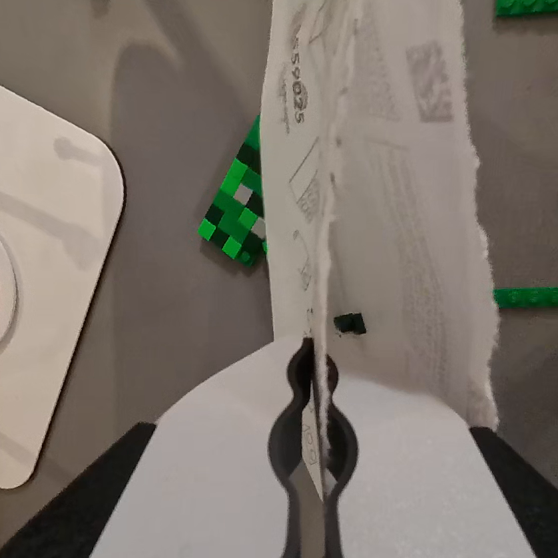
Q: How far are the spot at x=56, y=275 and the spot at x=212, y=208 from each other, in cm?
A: 10.6 centimetres or so.
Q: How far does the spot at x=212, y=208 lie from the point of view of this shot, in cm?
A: That's 27.6 centimetres.
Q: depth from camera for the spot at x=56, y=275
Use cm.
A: 31.5 centimetres, roughly.
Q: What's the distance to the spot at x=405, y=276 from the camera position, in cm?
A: About 10.5 centimetres.
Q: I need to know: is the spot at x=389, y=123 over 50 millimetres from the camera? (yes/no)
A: yes
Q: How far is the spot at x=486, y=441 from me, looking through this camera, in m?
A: The spot at x=486, y=441 sits about 0.087 metres away.
